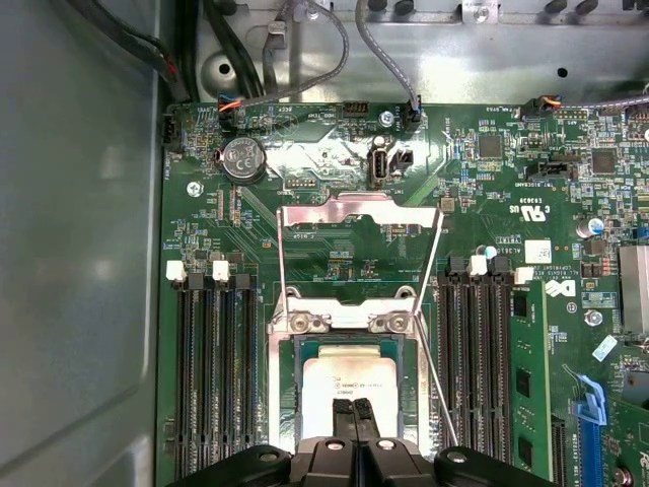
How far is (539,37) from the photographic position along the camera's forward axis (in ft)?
0.72

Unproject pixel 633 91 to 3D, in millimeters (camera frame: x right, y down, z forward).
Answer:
(170, -86, 218)

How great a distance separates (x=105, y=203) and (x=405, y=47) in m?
0.17

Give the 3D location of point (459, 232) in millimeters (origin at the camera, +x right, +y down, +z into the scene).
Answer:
(67, -8, 197)

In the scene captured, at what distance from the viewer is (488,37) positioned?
21.8cm

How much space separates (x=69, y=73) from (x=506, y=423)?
225mm

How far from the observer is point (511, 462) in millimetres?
185

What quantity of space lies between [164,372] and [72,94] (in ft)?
0.40

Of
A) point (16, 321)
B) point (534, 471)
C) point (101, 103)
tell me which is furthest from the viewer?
point (534, 471)

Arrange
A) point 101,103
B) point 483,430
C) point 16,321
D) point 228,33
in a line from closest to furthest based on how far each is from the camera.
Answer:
point 16,321 < point 101,103 < point 483,430 < point 228,33

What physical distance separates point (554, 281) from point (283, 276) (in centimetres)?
13.2

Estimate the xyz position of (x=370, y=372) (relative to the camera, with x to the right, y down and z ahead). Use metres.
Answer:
(0.021, 0.056, 0.183)

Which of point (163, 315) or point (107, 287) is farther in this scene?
point (163, 315)

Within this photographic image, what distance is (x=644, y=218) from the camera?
0.653 feet

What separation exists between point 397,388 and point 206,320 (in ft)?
0.31

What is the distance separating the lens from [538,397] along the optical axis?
6.49 inches

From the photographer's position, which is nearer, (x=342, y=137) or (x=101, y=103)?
(x=101, y=103)

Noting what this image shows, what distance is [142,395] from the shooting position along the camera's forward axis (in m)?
0.18

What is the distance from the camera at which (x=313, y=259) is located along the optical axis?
194mm

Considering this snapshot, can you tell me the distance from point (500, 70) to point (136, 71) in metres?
0.18

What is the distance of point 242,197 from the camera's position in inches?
7.71

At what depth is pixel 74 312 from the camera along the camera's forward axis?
5.10 inches

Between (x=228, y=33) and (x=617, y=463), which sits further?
(x=228, y=33)
